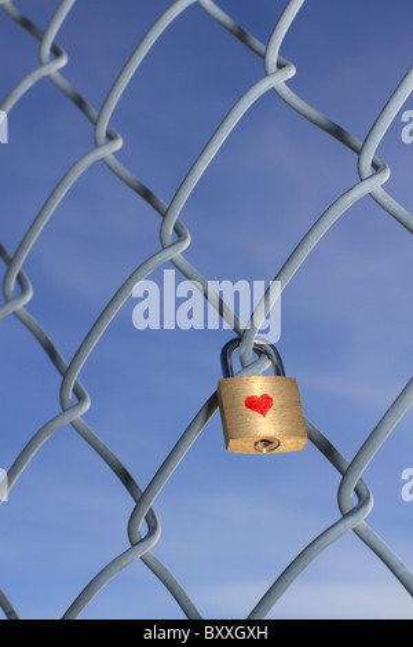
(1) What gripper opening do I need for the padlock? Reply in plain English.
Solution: It's about 2.5cm across.
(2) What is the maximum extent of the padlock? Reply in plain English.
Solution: 3.7cm, roughly.
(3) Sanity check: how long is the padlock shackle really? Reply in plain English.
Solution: It comes to about 1.9cm.
